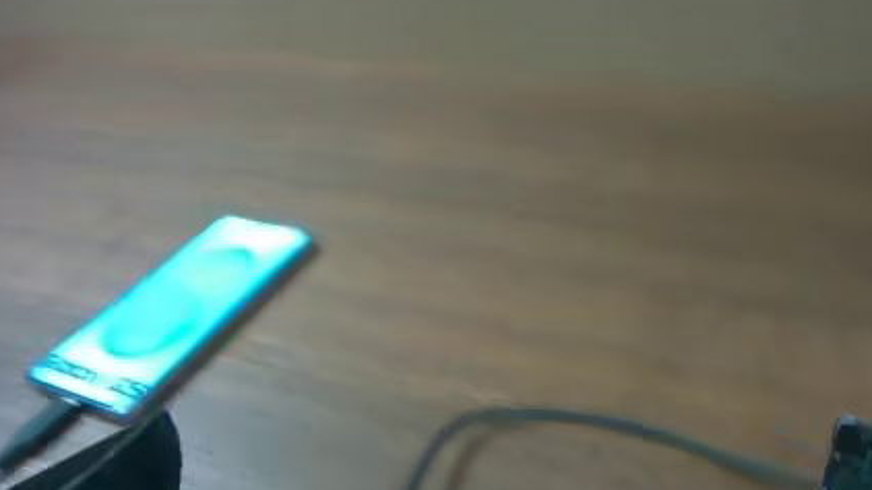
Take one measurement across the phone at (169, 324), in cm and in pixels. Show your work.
Physical size: about 14.0 cm
Opposite edges: (76, 400), (290, 228)
Apparent size = sqrt((290 - 76)^2 + (400 - 228)^2) = 275 px
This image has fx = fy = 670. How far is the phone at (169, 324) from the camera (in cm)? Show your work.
Distance from the camera = focal length * physical size / apparent size = 670 * 14.0 / 275 = 34.1 cm
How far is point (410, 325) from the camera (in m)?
0.34
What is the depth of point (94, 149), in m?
0.52
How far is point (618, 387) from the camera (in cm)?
30.2
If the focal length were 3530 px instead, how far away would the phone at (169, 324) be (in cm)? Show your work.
Distance from the camera = focal length * physical size / apparent size = 3530 * 14.0 / 275 = 179.7 cm
